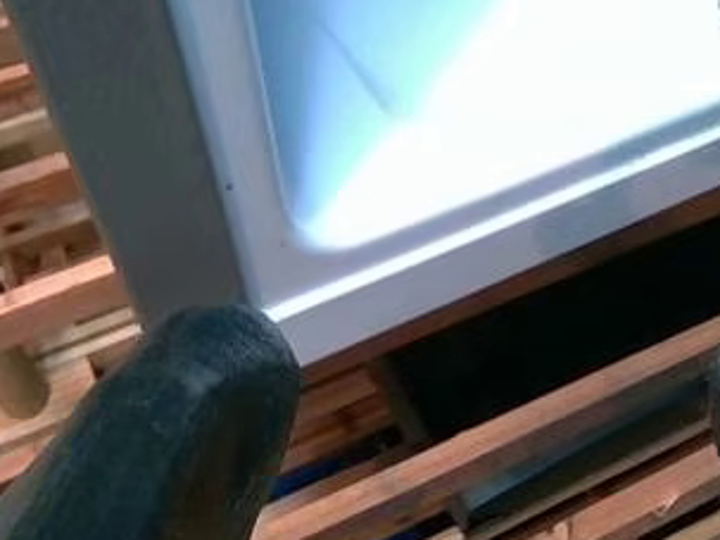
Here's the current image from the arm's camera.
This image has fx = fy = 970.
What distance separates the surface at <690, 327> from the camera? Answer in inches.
Around 9.9 inches.
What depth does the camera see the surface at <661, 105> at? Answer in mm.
Approximately 228 millimeters.
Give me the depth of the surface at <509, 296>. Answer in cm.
Around 24.4 centimeters.
